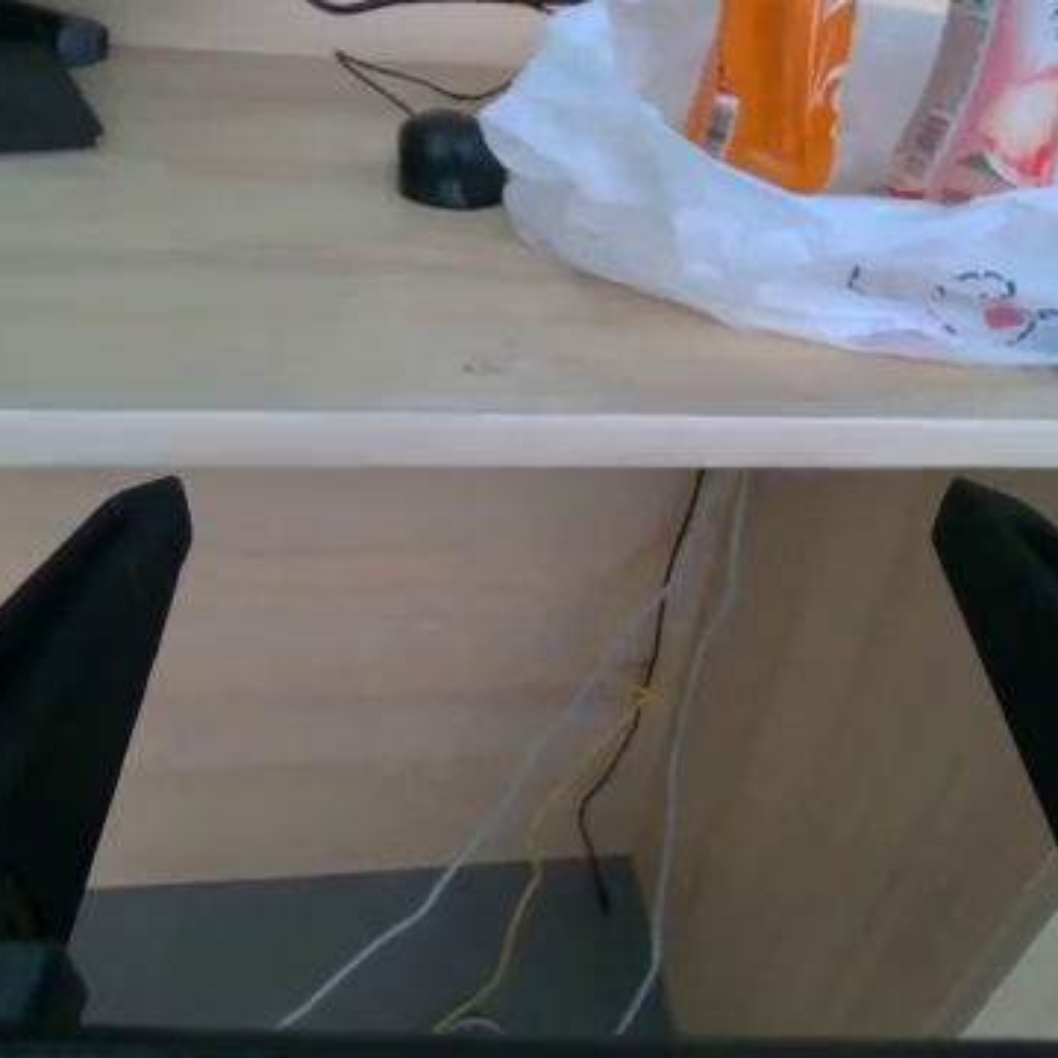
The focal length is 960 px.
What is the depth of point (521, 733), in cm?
108.2
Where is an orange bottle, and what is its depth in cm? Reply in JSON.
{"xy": [765, 116], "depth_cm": 40.8}
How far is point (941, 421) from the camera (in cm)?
31.9
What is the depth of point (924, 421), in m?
0.318
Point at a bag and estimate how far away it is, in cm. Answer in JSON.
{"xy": [1050, 277], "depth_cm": 33.0}
